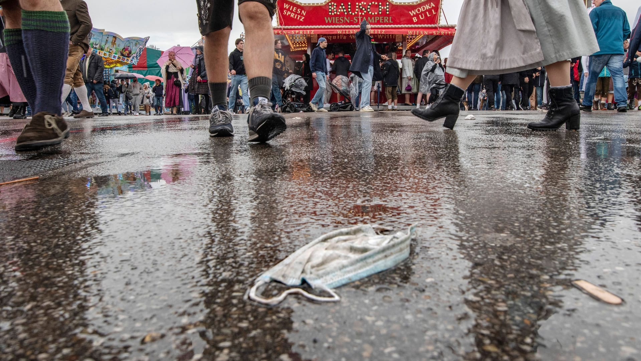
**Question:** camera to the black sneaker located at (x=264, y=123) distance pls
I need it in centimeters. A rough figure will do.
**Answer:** Looks like 280 cm.

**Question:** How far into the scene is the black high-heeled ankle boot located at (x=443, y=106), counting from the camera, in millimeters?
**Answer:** Roughly 3530 mm from the viewpoint.

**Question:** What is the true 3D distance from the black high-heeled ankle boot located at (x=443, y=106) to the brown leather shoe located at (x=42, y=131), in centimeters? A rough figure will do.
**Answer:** About 185 cm, straight-line.

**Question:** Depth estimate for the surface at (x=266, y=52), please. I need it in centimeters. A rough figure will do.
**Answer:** About 298 cm.

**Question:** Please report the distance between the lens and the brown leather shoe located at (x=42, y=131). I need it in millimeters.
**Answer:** It's 2759 mm away.

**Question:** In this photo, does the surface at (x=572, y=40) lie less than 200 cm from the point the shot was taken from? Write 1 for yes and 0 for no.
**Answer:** 0

